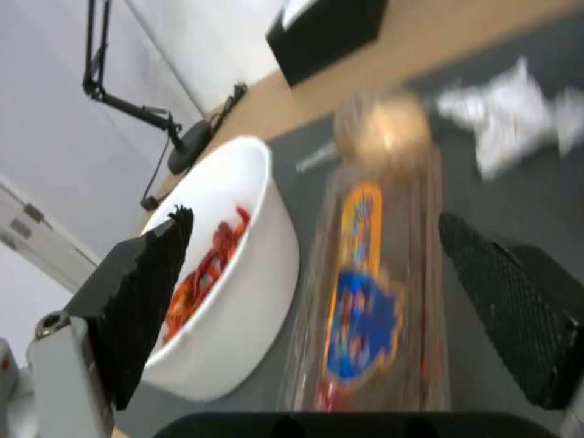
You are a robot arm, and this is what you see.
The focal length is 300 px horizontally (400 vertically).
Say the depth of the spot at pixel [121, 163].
102 cm.

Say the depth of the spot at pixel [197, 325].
23 cm.

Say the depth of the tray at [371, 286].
25 cm.

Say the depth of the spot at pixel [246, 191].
38 cm.

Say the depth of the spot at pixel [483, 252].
10 cm.

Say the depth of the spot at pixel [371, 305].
24 cm.

